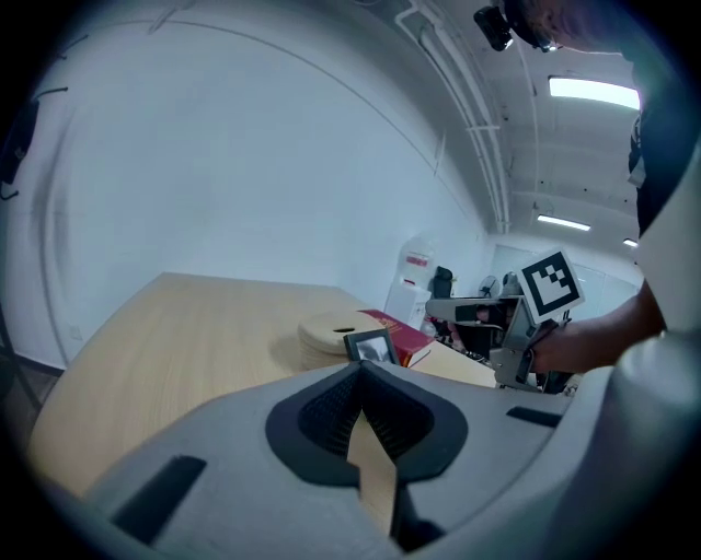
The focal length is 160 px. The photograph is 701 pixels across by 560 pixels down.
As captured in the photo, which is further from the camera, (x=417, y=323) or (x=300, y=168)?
(x=417, y=323)

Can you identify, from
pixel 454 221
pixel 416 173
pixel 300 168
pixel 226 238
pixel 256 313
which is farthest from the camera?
pixel 454 221

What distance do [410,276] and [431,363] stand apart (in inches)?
42.16

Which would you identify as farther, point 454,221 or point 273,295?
point 454,221

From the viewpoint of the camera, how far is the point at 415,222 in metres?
1.506

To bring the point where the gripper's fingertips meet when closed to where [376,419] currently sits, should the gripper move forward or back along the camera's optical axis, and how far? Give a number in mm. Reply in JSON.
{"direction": "back", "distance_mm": 28}

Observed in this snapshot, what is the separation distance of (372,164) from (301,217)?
2.172ft

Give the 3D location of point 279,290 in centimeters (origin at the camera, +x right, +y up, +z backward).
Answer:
(-36.0, -4.8, -76.4)

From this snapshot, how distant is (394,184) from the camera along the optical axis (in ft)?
3.994

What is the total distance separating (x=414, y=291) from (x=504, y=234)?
4.210 metres

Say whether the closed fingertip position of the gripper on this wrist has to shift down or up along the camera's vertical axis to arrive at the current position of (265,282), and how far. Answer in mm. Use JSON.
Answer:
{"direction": "up", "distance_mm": 41}

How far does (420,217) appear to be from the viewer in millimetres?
1530

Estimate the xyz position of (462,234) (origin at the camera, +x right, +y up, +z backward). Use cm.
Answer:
(173.5, 73.5, -231.9)

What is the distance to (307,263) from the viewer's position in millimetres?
971

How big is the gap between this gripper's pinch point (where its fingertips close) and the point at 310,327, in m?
0.228

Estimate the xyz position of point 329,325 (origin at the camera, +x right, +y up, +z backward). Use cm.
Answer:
(-5.5, -10.1, -35.9)

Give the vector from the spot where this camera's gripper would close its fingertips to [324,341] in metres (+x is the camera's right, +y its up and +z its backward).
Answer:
(-0.060, -0.057, -0.174)

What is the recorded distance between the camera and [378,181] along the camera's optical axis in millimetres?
1112

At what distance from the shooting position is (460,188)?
1958 mm

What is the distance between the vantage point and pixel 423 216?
5.105 feet

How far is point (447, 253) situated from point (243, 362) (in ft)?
8.028

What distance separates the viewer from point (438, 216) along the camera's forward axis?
174.5cm

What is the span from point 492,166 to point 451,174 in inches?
27.18

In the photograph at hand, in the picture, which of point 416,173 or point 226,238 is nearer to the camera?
point 226,238

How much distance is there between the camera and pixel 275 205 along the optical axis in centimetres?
76.4

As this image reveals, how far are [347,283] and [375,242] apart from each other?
0.388 metres

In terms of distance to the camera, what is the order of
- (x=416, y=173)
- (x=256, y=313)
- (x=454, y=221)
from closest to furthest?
(x=256, y=313)
(x=416, y=173)
(x=454, y=221)
